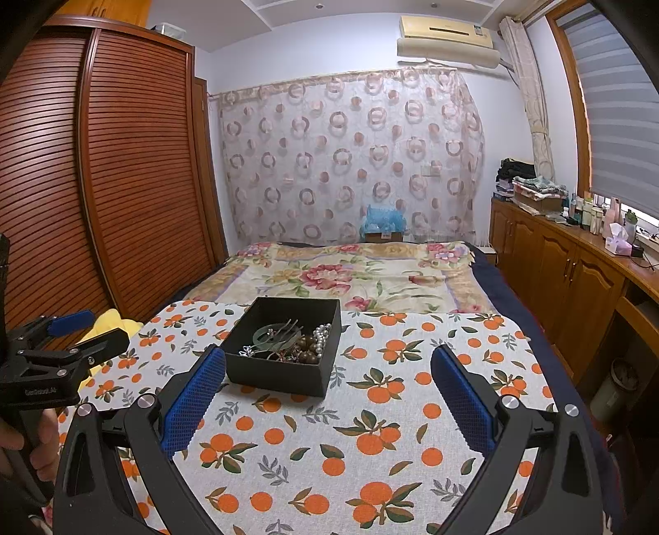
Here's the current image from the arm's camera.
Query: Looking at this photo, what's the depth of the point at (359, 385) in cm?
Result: 28 cm
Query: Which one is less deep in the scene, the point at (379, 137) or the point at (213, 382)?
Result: the point at (213, 382)
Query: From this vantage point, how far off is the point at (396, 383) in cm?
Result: 27 cm
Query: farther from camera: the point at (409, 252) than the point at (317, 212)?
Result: no
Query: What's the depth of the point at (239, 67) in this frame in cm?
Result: 166 cm
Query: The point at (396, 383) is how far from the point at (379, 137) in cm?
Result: 202 cm
